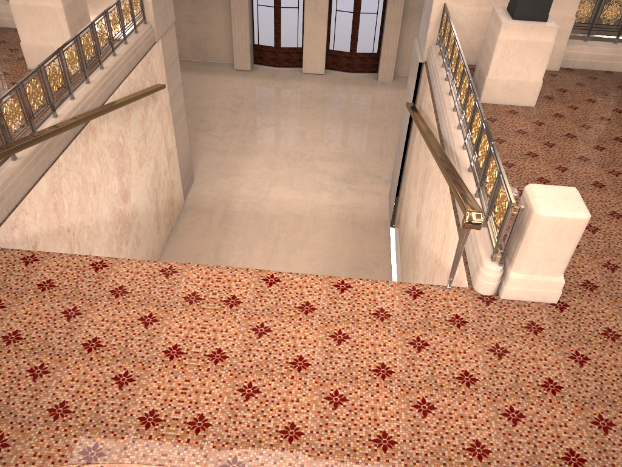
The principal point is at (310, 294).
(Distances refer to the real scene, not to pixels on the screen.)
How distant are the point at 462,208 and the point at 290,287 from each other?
55.6 inches

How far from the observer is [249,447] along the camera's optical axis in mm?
3180

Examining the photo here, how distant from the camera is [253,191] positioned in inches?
416

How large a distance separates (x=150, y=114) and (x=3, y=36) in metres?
2.42

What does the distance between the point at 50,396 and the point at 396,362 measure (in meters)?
2.27

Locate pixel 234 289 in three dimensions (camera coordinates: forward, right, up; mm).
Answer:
(4160, -597, 41)

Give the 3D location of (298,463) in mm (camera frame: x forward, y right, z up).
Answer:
(3119, -73, -978)

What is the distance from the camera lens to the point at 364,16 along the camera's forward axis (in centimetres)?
1408

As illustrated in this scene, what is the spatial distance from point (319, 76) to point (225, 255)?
26.6 ft

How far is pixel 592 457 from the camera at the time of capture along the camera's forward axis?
322cm

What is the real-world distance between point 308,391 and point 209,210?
7.16m

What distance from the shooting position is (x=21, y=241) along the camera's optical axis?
4.94 metres

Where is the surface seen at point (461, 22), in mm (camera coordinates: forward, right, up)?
(7473, 2099, 3797)

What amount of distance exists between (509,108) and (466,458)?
16.9 feet

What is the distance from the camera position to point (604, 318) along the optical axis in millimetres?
4098

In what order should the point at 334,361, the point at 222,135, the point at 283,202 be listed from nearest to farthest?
the point at 334,361 < the point at 283,202 < the point at 222,135

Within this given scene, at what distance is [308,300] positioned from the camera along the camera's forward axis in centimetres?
410

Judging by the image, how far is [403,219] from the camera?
865 cm

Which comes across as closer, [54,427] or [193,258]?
[54,427]

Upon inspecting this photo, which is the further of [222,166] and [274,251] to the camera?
[222,166]

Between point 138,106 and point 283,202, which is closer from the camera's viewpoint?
point 138,106

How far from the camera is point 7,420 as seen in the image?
128 inches

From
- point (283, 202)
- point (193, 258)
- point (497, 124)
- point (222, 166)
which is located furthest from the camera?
point (222, 166)
